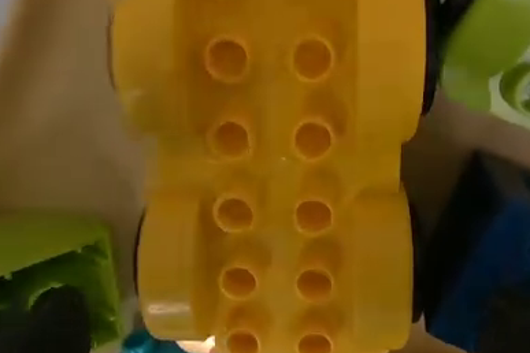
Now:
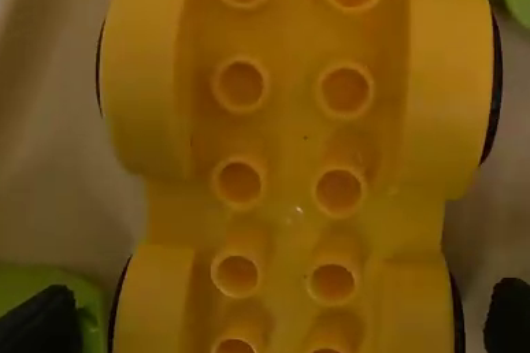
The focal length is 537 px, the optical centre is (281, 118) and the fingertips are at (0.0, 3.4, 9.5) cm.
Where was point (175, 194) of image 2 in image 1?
[180, 153]
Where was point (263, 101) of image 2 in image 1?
[247, 71]
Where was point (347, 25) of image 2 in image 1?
[310, 5]
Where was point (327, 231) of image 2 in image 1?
[307, 174]
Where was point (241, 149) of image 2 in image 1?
[231, 112]
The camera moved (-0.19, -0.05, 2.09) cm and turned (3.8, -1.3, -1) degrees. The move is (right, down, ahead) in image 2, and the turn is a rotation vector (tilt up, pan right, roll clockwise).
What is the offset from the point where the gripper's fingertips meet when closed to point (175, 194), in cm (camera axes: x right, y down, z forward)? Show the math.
Same point in image 1: (180, 153)
Lens distortion: too large to triangulate
Depth ≈ 8.7 cm
Right of the camera = (x - centre x) · depth / focal length = (175 - 281) · 8.7 / 537 = -1.7 cm
Down from the camera = (y - centre y) · depth / focal length = (194 - 118) · 8.7 / 537 = 1.2 cm
Offset = (right, down, depth) - fingertips = (-1.7, 1.2, 8.7) - (0.0, 3.4, 9.5) = (-1.7, -2.2, -0.8) cm
Would the fingertips close on that exact spot? no
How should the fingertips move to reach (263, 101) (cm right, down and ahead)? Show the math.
Same point in image 1: (247, 71)
Lens distortion: small
Corrected for the turn = (247, 71) rotated by (-3.8, 1.3, 1) degrees = (260, 106)
Disparity in y = 106 - 101 = 5 px, too small to triangulate
Depth ≈ 7.8 cm
Right of the camera = (x - centre x) · depth / focal length = (263 - 281) · 7.8 / 537 = -0.3 cm
Down from the camera = (y - centre y) · depth / focal length = (101 - 118) · 7.8 / 537 = -0.2 cm
Offset = (right, down, depth) - fingertips = (-0.3, -0.2, 7.8) - (0.0, 3.4, 9.5) = (-0.3, -3.6, -1.7) cm
Would the fingertips close on that exact spot? no
